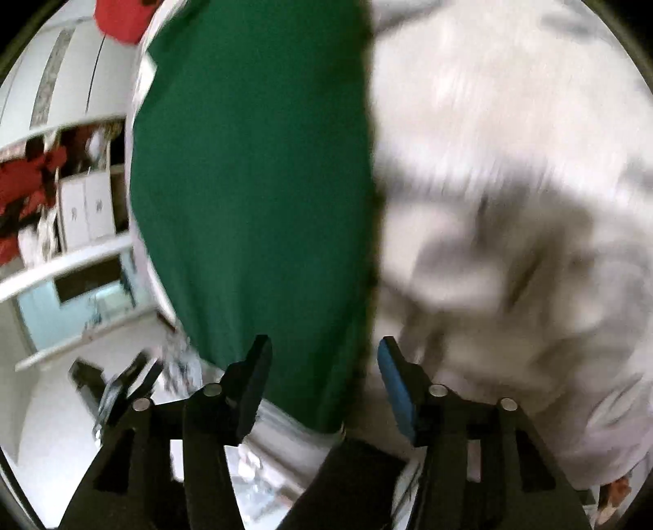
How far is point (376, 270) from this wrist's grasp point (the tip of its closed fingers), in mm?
62

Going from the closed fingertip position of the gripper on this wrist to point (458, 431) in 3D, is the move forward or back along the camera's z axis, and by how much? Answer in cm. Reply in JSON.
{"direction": "back", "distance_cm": 7.2}

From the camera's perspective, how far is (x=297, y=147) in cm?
14.3

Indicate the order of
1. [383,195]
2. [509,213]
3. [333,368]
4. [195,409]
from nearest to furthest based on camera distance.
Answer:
[195,409]
[509,213]
[383,195]
[333,368]

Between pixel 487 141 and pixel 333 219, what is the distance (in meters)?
0.104

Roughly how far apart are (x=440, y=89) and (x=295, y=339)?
0.205 metres

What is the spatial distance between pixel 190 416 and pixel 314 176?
0.465ft

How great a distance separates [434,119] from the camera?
4.19 inches

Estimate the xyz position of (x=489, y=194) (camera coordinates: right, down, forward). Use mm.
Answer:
(85, -43, 104)

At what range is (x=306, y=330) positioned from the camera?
7.52 inches

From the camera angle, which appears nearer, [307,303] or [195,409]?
[195,409]

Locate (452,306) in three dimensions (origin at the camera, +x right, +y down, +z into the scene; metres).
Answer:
(0.077, 0.017, 0.136)

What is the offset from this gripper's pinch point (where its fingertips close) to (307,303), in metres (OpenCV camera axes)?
(-0.014, -0.017, 0.054)

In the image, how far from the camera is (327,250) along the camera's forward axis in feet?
0.529

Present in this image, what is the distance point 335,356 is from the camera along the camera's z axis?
190 mm

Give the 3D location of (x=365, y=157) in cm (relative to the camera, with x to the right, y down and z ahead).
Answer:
(2.4, -7.2, 13.6)

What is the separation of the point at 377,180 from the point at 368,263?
5.3 cm

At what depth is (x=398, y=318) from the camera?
0.527 feet

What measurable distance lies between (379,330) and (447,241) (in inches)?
3.12

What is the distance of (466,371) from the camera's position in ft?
0.456

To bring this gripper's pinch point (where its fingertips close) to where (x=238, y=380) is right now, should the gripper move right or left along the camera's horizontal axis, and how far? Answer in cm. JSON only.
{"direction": "left", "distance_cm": 3.4}

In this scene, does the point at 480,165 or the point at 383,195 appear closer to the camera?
the point at 480,165

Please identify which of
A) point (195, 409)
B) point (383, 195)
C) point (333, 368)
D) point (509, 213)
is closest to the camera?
point (195, 409)

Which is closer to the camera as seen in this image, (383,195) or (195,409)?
(195,409)

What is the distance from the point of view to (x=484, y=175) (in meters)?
0.102

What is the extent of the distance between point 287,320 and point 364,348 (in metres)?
0.065

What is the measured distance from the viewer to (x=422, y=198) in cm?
12.8
